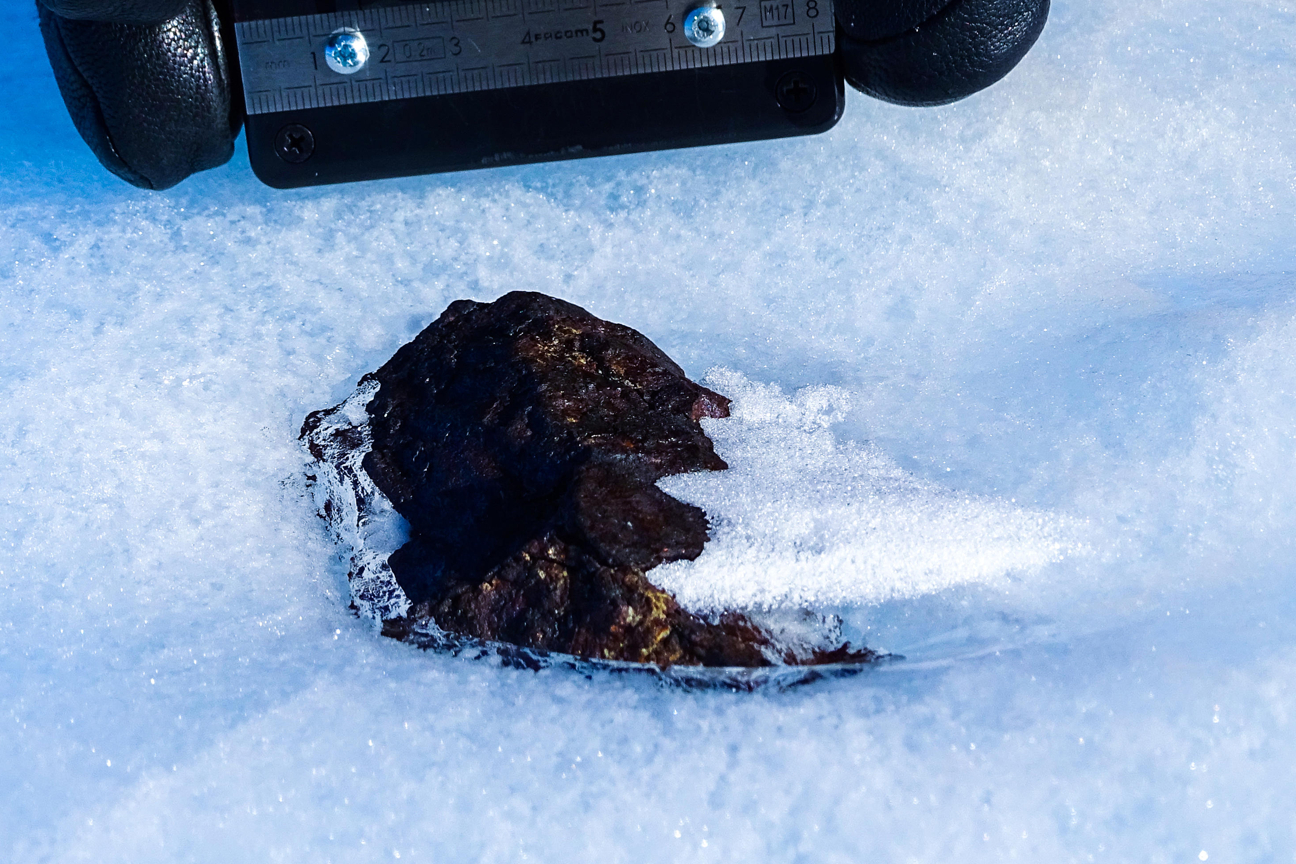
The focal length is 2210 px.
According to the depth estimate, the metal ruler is 32.0cm from the camera.
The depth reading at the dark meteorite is 28.5cm.
